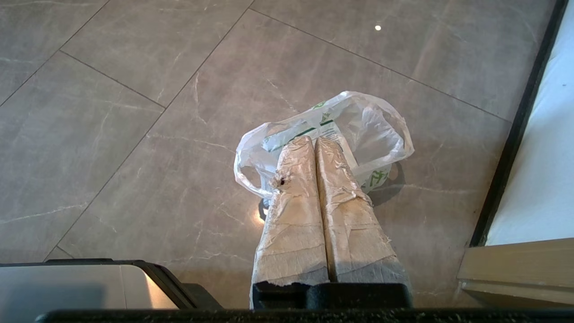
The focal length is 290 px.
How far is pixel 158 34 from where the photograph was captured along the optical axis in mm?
872

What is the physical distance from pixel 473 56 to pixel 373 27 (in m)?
0.30

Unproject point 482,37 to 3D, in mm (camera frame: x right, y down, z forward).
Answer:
(577, -370, 849)

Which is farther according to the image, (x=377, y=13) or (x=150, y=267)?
(x=377, y=13)

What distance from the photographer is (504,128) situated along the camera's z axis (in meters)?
0.75

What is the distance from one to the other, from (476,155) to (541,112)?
0.539 ft

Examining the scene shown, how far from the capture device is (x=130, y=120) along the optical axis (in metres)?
0.77

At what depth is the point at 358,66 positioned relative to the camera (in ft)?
2.69

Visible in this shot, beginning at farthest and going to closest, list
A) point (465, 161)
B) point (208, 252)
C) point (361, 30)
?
point (361, 30) > point (465, 161) > point (208, 252)

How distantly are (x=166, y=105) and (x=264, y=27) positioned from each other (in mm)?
376

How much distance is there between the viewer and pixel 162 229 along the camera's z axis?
669mm

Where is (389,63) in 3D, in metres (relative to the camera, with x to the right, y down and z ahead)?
(0.291, -0.282, 0.823)

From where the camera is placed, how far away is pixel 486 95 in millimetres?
781

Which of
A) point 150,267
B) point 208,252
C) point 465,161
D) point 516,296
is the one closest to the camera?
point 150,267

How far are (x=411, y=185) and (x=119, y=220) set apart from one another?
2.288 ft

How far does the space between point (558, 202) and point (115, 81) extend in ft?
3.40

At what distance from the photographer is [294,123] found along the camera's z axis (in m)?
0.49

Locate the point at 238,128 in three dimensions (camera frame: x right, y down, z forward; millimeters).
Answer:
(-127, -88, 757)

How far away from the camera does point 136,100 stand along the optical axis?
791mm

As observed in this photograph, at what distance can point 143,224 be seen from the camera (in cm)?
67.4

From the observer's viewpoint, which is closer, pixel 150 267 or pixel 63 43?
pixel 150 267

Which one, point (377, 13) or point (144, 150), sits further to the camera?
point (377, 13)

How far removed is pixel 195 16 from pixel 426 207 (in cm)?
85.6
